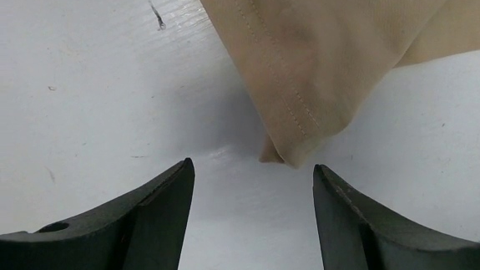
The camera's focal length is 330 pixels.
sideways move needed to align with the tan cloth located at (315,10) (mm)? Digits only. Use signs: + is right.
30

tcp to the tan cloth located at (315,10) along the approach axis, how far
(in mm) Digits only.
67

